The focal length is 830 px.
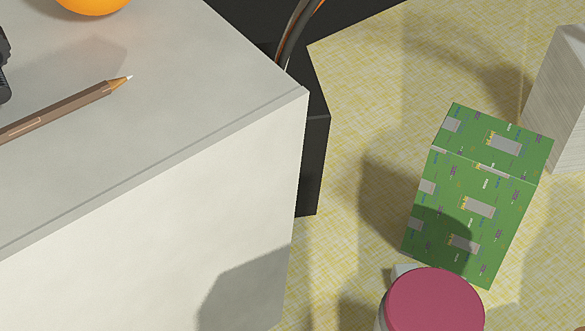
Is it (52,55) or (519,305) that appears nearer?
(52,55)

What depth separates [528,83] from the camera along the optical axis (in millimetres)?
1058

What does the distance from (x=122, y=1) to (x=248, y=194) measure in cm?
16.4

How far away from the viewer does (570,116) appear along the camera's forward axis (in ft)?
2.959

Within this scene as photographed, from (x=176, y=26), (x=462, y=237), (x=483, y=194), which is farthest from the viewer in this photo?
(x=462, y=237)

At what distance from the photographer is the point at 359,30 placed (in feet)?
3.615

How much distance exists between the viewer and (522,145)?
75.1 centimetres

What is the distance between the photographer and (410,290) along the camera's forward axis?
2.238 ft

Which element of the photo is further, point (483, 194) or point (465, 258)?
point (465, 258)

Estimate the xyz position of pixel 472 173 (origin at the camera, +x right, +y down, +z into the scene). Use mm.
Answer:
(161, 7, 745)

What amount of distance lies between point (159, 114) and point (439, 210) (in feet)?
1.134

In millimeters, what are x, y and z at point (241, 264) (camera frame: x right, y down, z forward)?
(-41, 80, 672)

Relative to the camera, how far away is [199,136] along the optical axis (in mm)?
540

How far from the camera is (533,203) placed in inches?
36.60

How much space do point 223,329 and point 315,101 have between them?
0.228 meters

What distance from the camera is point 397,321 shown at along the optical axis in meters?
0.663

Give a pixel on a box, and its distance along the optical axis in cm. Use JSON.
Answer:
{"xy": [474, 194], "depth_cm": 76.2}

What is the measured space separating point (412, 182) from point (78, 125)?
485 mm
